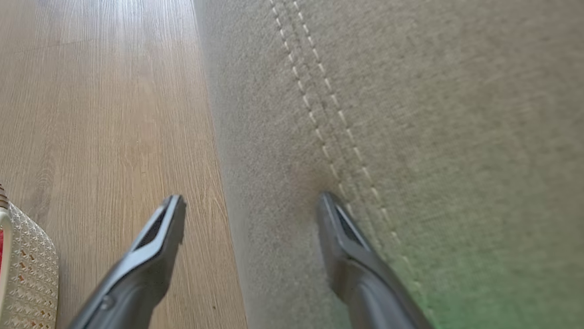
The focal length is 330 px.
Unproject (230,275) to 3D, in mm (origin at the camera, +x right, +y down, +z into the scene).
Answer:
(-75, 133, 395)

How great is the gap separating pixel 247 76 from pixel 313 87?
0.140 feet

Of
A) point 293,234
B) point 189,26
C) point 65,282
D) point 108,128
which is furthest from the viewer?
point 189,26

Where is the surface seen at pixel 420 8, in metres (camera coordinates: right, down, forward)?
(0.046, -0.056, 0.121)

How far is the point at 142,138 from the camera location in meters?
0.463

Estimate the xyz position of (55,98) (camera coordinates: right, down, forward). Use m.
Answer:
(-0.381, -0.106, 0.477)

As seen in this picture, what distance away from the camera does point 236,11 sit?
0.177m

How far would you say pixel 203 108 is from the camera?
500 mm

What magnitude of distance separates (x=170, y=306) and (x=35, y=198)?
0.240 metres

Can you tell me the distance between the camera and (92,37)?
54.3 centimetres

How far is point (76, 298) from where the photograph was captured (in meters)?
0.357

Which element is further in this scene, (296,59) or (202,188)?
(202,188)

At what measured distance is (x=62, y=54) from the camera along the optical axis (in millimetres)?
519

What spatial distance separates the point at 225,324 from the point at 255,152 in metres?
0.306

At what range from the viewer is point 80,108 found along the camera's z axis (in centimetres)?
47.4

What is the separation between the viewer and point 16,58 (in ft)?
1.655

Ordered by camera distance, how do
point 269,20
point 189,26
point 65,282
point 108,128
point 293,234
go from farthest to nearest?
1. point 189,26
2. point 108,128
3. point 65,282
4. point 269,20
5. point 293,234

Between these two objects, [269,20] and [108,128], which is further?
[108,128]

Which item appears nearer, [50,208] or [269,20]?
[269,20]

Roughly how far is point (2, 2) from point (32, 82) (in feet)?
0.838

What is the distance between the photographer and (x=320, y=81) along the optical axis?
0.130 metres

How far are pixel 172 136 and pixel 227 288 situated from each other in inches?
9.04
